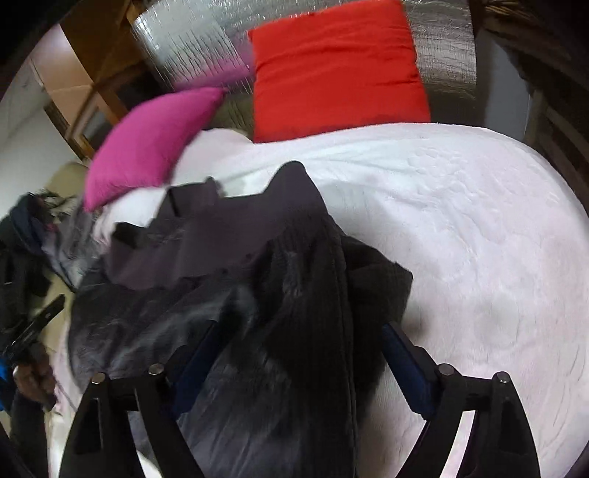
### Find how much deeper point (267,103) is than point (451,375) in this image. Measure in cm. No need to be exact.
Subtracting the depth of point (451,375) from that of point (267,103) gives 34 cm.

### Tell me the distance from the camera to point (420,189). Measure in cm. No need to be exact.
The distance between the camera and point (420,189) comes out to 21 cm.

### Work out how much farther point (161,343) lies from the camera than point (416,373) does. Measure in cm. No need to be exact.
The distance from the camera to point (161,343) minus the distance to point (416,373) comes out to 6 cm.

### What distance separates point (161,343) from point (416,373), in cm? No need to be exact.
Between point (161,343) and point (416,373), the distance is 15 cm.

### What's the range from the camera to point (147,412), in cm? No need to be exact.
Relative to the camera, point (147,412) sits at a depth of 4 cm.

